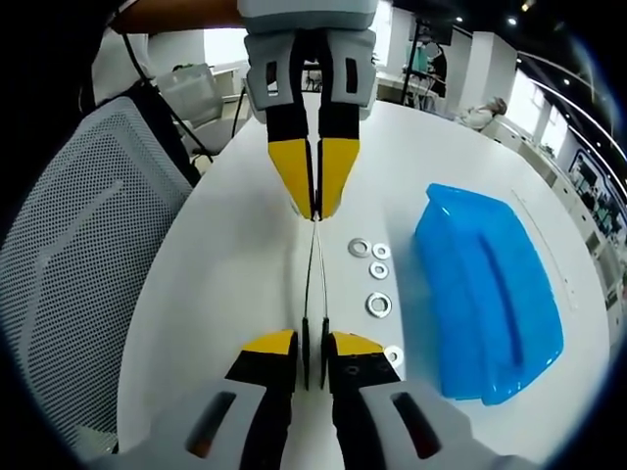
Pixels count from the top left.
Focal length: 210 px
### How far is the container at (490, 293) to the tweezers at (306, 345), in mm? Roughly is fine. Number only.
174

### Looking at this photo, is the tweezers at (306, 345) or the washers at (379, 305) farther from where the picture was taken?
washers

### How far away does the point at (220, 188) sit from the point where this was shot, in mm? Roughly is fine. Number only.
216

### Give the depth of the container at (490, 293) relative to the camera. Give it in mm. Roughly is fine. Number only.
140

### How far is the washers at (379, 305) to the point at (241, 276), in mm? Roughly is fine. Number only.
104

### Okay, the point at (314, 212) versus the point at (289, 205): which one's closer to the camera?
point at (314, 212)

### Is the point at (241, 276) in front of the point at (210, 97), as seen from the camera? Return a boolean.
True

